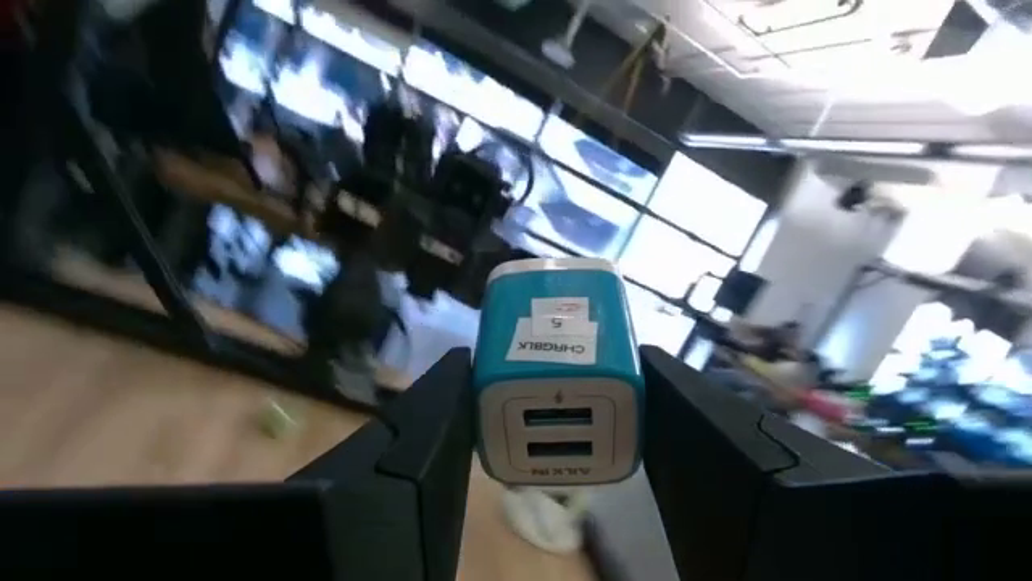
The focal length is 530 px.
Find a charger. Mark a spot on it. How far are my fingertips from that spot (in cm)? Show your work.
Where the fingertips would meet: pixel (563, 376), depth ≈ 10.9 cm
Charger: pixel (557, 370), depth ≈ 8.9 cm
Forward = object depth − fingertip depth = 8.9 − 10.9 = -2.0 cm
Right of the fingertips ≈ -0.3 cm
Down from the fingertips ≈ -0.4 cm
Distance = √(forward² + right² + down²) = √((-2.0)² + (-0.3)² + (-0.4)²) = 2.1 cm
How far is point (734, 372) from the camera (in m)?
3.468
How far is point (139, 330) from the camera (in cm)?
60.2
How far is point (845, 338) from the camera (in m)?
3.669
